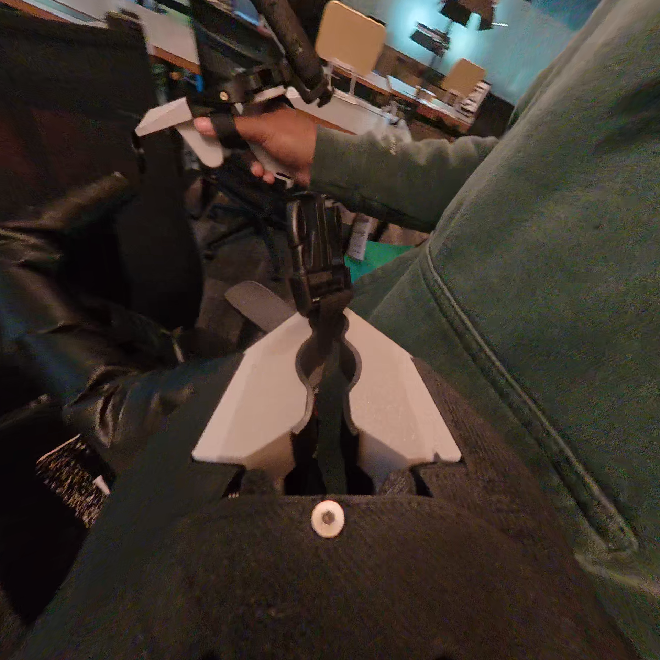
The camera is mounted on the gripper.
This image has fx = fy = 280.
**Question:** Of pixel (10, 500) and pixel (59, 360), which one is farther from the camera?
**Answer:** pixel (10, 500)

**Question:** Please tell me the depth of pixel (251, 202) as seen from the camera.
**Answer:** approx. 139.7 cm

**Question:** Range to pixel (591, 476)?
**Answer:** approx. 11.4 cm

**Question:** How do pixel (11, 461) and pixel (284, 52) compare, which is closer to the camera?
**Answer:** pixel (284, 52)

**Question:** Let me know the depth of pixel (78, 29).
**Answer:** approx. 32.1 cm

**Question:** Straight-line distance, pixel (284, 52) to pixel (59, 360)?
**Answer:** approx. 36.1 cm

